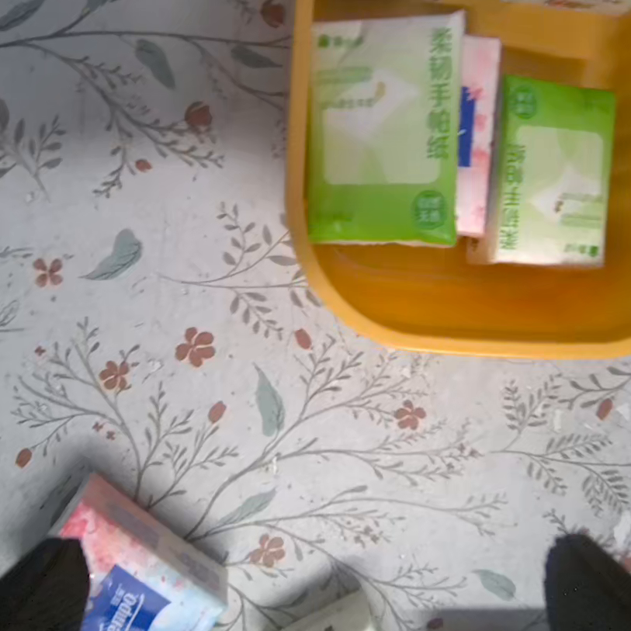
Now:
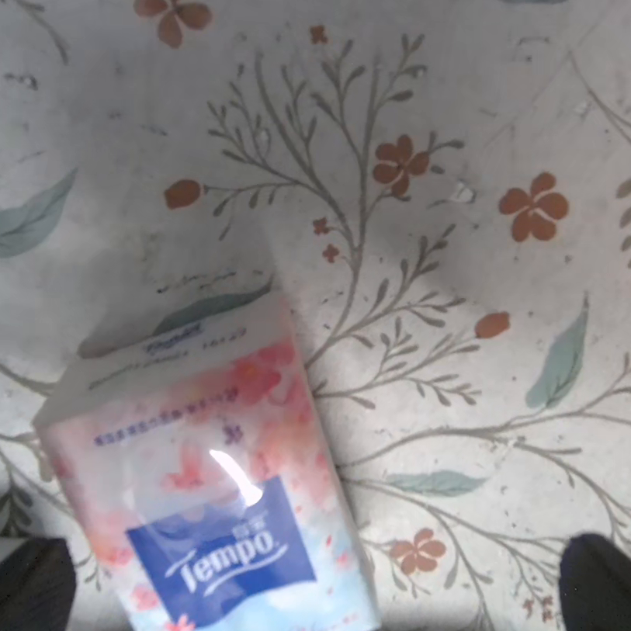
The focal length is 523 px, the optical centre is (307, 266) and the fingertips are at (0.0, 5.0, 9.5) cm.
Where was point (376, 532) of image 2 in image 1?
[235, 554]
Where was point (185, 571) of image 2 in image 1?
out of view
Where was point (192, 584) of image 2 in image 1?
out of view
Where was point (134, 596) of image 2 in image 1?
out of view
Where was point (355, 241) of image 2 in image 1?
[118, 422]
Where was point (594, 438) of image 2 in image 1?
[318, 427]
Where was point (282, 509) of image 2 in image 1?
[127, 577]
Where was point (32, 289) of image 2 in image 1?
out of view
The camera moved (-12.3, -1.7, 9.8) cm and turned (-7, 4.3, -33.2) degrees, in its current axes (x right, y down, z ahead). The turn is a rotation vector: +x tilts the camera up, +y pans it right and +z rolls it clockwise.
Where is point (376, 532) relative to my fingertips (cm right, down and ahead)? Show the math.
Same point in image 1: (235, 554)
Lens distortion: small
Without the rotation = (235, 554) rotated by (7, -4.3, 33.2) degrees = (76, 391)
Shift in x = 76 - 376 = -300 px
Pixels from centre = 76 - 307 = -231 px
Depth = (focal length * move right - pixels from centre * move ahead) / shift = (523 * (-12.3) - (-231) * 9.8) / (-300) = (-6432.9 - (-2263.8)) / (-300) = -4169.1 / (-300) = 13.9 cm
Right of the camera: about 1.9 cm
Down from the camera: about 6.6 cm
From the fingertips = (right, down, depth) - fingertips = (1.9, 6.6, 13.9) - (0.0, 5.0, 9.5) = (1.9, 1.6, 4.4) cm
Is that point where the fingertips would close? no
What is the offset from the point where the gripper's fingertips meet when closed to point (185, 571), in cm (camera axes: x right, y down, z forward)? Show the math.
Same point in image 1: out of view, so can't triangulate
Estimated depth: about 10.9 cm
Right of the camera: about -2.5 cm
Down from the camera: about 6.0 cm
From the fingertips = (right, down, depth) - fingertips = (-2.5, 6.0, 10.9) - (0.0, 5.0, 9.5) = (-2.5, 1.0, 1.4) cm
Is that point where the fingertips would close? maybe
